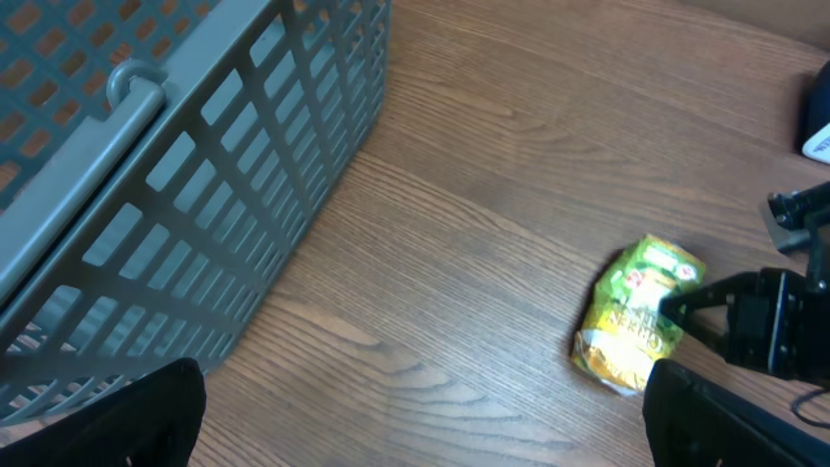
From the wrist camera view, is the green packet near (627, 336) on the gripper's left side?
no
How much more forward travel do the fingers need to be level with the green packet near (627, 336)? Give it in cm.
19.9 cm
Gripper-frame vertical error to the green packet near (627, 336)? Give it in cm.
down: 15.2 cm
